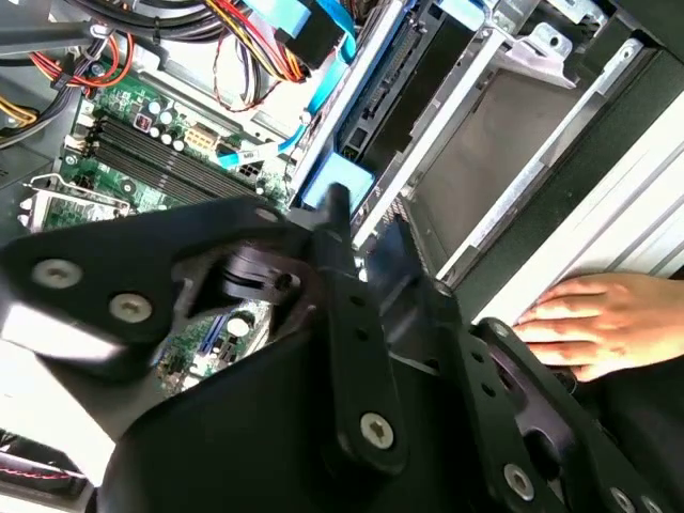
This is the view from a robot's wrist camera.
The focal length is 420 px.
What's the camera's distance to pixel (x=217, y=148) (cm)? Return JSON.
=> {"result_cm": 31.1}
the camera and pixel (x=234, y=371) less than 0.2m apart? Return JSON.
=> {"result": true}
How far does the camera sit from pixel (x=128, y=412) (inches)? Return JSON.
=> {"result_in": 2.5}
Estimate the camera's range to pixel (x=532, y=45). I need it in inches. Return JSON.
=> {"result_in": 6.5}
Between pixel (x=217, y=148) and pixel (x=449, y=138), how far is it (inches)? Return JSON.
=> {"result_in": 6.9}
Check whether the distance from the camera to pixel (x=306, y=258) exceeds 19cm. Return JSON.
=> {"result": false}
